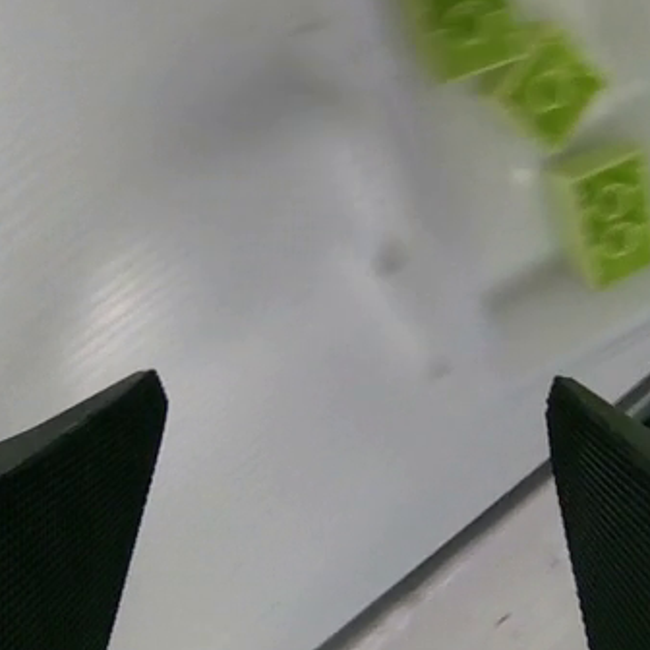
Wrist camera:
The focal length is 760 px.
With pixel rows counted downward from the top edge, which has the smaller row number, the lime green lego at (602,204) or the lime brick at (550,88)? the lime brick
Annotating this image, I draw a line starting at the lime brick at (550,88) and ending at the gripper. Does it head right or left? left
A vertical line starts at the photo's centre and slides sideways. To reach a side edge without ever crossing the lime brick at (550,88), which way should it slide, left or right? left
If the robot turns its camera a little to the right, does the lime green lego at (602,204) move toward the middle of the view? yes
